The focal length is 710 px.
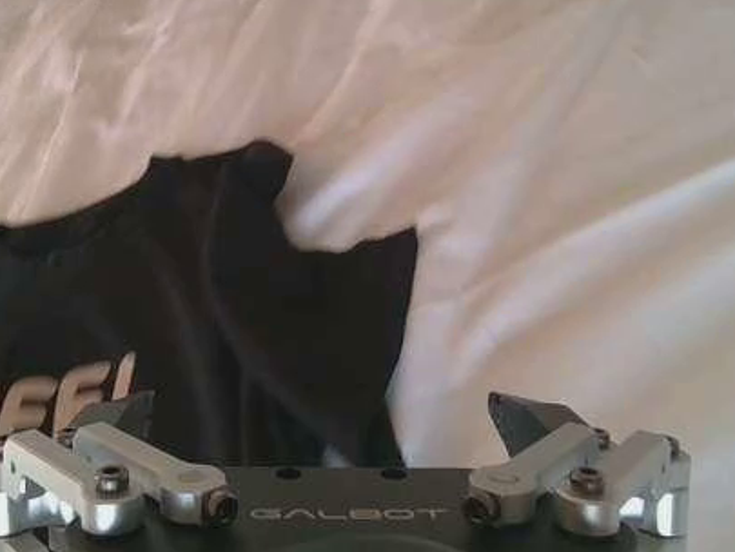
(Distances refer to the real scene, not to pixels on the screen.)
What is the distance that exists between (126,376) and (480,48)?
32.5cm

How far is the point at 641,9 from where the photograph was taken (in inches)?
17.69

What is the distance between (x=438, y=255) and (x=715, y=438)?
164 millimetres

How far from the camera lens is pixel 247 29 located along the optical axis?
0.674m

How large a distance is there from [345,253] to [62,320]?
215 mm

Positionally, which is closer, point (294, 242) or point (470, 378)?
point (470, 378)

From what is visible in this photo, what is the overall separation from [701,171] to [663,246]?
4.7 cm

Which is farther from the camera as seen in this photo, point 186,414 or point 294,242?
point 294,242

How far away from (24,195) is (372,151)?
0.379 meters

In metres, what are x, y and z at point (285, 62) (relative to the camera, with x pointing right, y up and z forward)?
(-0.072, 0.187, 0.611)

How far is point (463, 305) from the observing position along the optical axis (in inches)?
14.61

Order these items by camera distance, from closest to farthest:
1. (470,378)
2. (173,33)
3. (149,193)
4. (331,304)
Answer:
(470,378) → (331,304) → (149,193) → (173,33)

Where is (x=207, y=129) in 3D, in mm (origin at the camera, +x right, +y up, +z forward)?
(-137, 125, 593)

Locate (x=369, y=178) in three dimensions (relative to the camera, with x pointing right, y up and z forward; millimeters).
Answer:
(0, 63, 462)

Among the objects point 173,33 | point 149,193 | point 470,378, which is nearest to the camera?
point 470,378

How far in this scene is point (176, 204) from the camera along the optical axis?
536 millimetres

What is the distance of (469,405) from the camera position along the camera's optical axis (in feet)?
1.096

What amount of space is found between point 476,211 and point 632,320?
112 mm

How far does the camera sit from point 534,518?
12.7cm

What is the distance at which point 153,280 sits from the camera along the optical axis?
0.482 m

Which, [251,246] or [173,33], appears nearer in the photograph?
[251,246]

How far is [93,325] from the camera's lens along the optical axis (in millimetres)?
469

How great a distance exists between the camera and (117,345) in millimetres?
449
